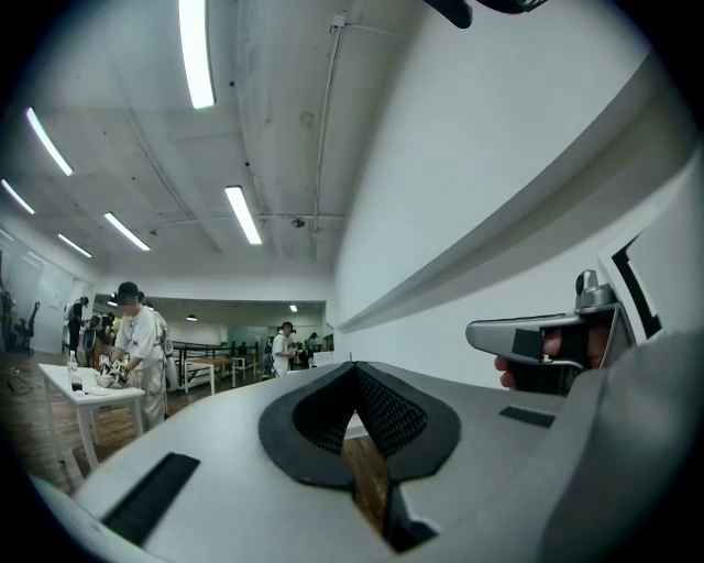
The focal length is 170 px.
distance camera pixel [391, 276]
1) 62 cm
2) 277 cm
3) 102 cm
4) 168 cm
3

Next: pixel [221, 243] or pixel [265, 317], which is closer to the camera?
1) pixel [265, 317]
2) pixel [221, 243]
2

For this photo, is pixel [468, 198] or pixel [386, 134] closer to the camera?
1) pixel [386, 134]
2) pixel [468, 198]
2

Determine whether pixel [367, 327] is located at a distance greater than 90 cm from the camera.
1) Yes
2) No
1

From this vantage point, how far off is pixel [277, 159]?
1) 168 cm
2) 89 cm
1

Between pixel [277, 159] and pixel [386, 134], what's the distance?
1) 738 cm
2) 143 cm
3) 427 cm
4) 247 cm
2

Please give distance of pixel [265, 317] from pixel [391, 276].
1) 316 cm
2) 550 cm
2

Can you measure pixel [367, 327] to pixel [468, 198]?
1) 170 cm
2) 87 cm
1

